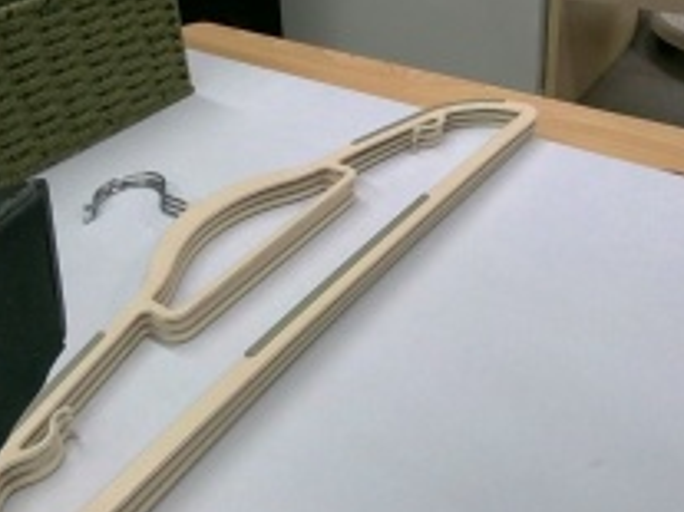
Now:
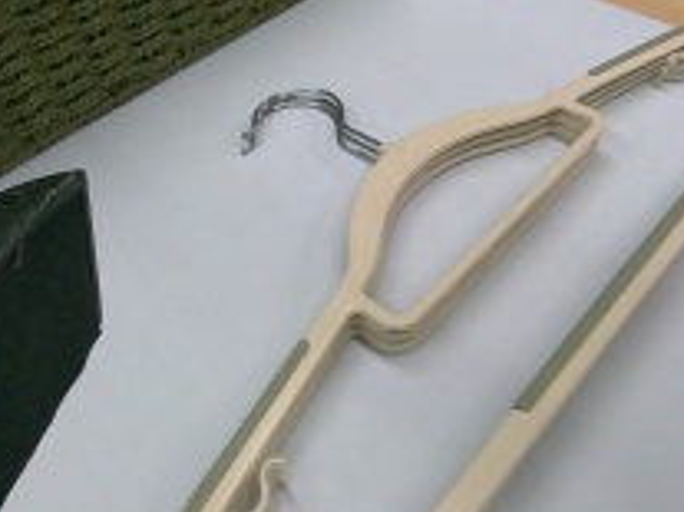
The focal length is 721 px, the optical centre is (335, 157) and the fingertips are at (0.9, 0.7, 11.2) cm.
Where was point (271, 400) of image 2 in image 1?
[69, 371]
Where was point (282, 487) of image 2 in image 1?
[74, 436]
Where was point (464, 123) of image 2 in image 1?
[252, 183]
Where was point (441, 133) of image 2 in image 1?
[233, 191]
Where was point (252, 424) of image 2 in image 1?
[53, 387]
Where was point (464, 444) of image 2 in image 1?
[212, 391]
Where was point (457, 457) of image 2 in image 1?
[206, 400]
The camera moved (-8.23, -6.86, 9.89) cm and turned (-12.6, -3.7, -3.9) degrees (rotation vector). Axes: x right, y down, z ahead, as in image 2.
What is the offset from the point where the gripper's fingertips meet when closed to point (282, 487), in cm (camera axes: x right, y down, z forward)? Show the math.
Same point in image 1: (74, 436)
Lens distortion: small
Corrected for the turn = (74, 436) rotated by (12.6, 3.7, 3.9) degrees = (126, 247)
Parallax in y = 247 − 487 = -240 px
Pixels from centre = 247 − 157 = 90 px
Depth = (focal length × move down − pixels from centre × move ahead) ÷ parallax = (721 × (-6.86) − 90 × 9.89) ÷ (-240) = (-4946.06 − 890.1) ÷ (-240) = -5836.16 ÷ (-240) = 24.3 cm
Right of the camera = (x − centre x) × depth ÷ focal length = (282 − 335) × 24.3 ÷ 721 = -1.8 cm
Down from the camera = (y − centre y) × depth ÷ focal length = (487 − 157) × 24.3 ÷ 721 = 11.1 cm
Offset = (right, down, depth) − fingertips = (-1.8, 11.1, 24.3) − (0.9, 0.7, 11.2) = (-2.7, 10.4, 13.1) cm
Between the fingers? no
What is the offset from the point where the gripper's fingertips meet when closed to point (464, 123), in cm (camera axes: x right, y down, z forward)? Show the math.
Same point in image 1: (252, 183)
Lens distortion: small
Corrected for the turn = (252, 183) rotated by (12.6, 3.7, 3.9) degrees = (302, 19)
Parallax in x = 302 − 464 = -162 px
Pixels from centre = 302 − 335 = -33 px
Depth = (focal length × move right − pixels from centre × move ahead) ÷ parallax = (721 × (-8.23) − (-33) × 9.89) ÷ (-162) = (-5933.83 − (-326.37)) ÷ (-162) = -5607.46 ÷ (-162) = 34.6 cm
Right of the camera = (x − centre x) × depth ÷ focal length = (464 − 335) × 34.6 ÷ 721 = 6.2 cm
Down from the camera = (y − centre y) × depth ÷ focal length = (123 − 157) × 34.6 ÷ 721 = -1.6 cm
Offset = (right, down, depth) − fingertips = (6.2, -1.6, 34.6) − (0.9, 0.7, 11.2) = (5.3, -2.3, 23.4) cm
Between the fingers? no
